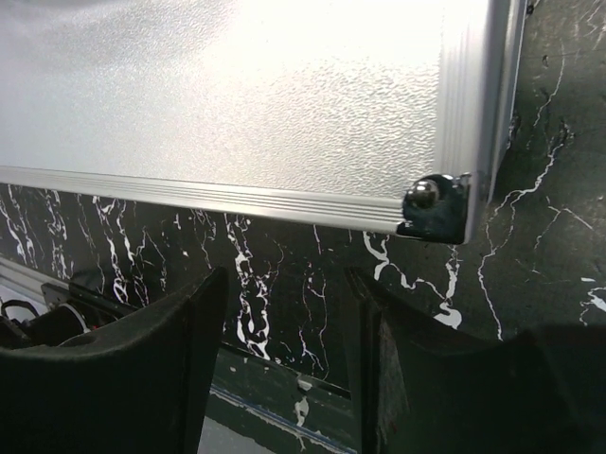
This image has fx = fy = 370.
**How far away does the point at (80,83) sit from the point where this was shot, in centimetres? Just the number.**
12.5

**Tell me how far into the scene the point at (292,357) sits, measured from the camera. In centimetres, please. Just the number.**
35.2

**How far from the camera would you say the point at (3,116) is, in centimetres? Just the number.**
15.9

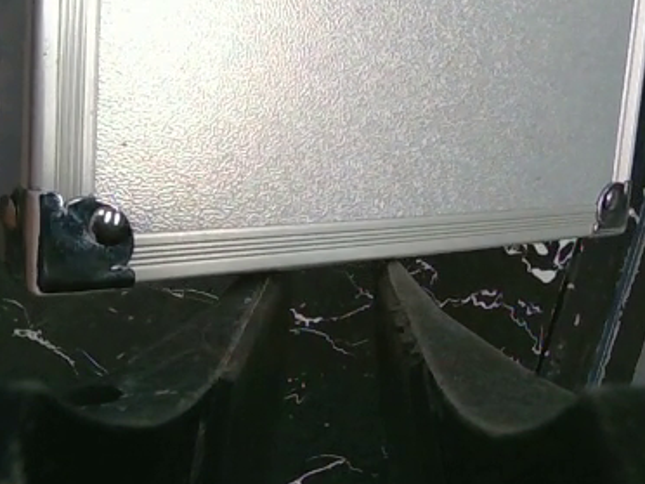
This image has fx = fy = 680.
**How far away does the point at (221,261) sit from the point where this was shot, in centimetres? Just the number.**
11.6

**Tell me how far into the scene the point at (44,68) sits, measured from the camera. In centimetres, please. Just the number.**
9.8

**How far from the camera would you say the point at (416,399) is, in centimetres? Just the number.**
7.7

